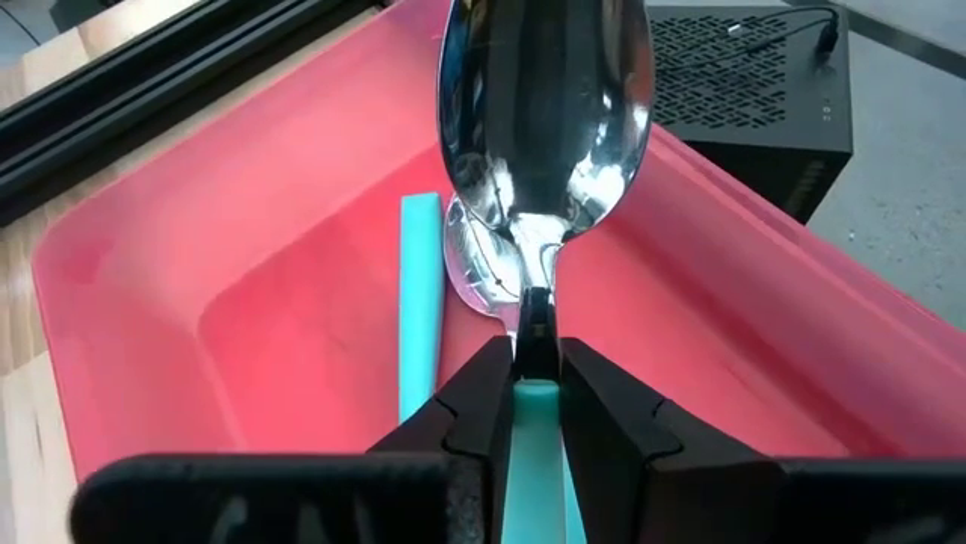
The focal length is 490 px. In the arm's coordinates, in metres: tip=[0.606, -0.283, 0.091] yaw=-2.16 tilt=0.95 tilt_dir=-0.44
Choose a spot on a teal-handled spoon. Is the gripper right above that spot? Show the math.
Teal-handled spoon: at (541, 105)
Where the gripper would land: (537, 358)
Offset right in the image ~ 0.008 m
Offset up in the image ~ 0.042 m
Image right, in the arm's axes = (cos(yaw), sin(yaw)) = (cos(-2.16), sin(-2.16)) = (-0.556, -0.831)
Image up, in the arm's axes = (-sin(yaw), cos(yaw)) = (0.831, -0.556)
Move = offset right * image right + offset up * image up = 0.008 * (-0.556, -0.831) + 0.042 * (0.831, -0.556) = (0.030, -0.030) m
New position = tip + move = (0.606, -0.283) + (0.030, -0.030) = (0.636, -0.313) m
Distance to move = sqrt(0.030**2 + (-0.030)**2) = 0.042 m
Lined up (within 0.02 m)? 0.042 >= 0.02, so no
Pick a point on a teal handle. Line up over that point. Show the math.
Teal handle: at (535, 454)
Where the gripper would land: (537, 358)
Offset right in the image ~ -0.001 m
Offset up in the image ~ -0.021 m
Image right, in the arm's axes = (cos(yaw), sin(yaw)) = (cos(-2.16), sin(-2.16)) = (-0.556, -0.831)
Image up, in the arm's axes = (-sin(yaw), cos(yaw)) = (0.831, -0.556)
Move = offset right * image right + offset up * image up = -0.001 * (-0.556, -0.831) + (-0.021) * (0.831, -0.556) = (-0.017, 0.013) m
New position = tip + move = (0.606, -0.283) + (-0.017, 0.013) = (0.589, -0.270) m
Distance to move = sqrt((-0.017)**2 + 0.013**2) = 0.021 m
Lined up to begin with (within 0.02 m)? 0.021 >= 0.02, so no
